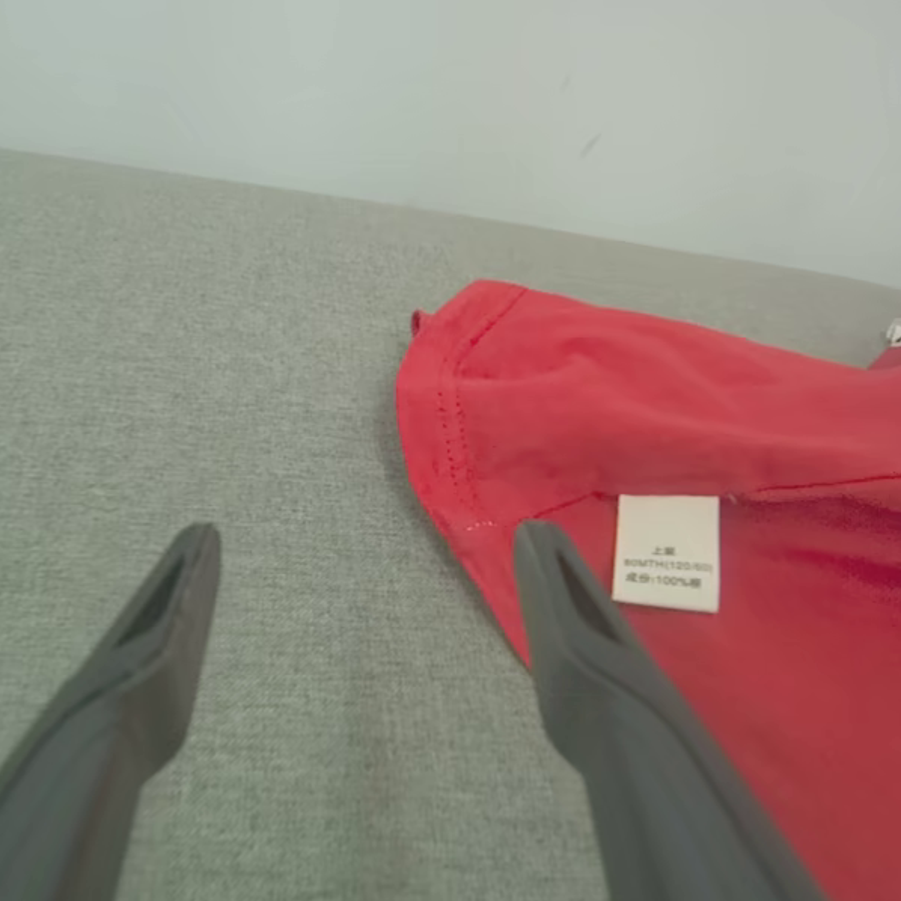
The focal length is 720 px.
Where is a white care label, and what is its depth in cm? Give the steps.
Location: (665, 526)
Edges: (615, 547), (718, 555)
Size in pixels = sqrt((718 - 615)**2 + (555 - 547)**2) = 103 px
Physical size ~ 2.6 cm
Depth = focal length * physical size / size in pixels = 720 * 2.6 / 103 = 18.2 cm
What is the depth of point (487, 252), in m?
0.332
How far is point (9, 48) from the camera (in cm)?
44.0
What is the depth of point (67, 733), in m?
0.072
